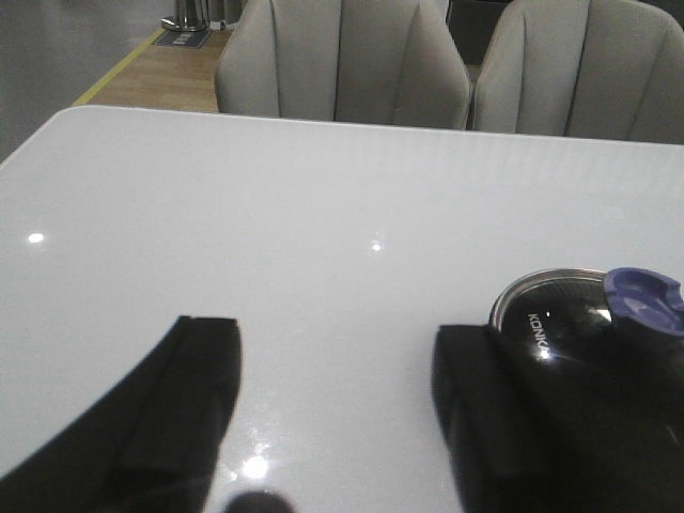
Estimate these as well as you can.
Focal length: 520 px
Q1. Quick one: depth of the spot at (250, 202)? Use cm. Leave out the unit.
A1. 62.4

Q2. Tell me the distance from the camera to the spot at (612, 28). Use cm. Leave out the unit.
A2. 106.2

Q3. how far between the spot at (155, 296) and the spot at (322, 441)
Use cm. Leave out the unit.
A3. 21.1

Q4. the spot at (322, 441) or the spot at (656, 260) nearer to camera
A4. spot at (322, 441)

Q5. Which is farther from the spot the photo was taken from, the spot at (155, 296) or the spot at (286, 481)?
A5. spot at (155, 296)

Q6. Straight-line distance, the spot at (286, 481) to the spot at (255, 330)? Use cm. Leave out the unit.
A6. 14.0

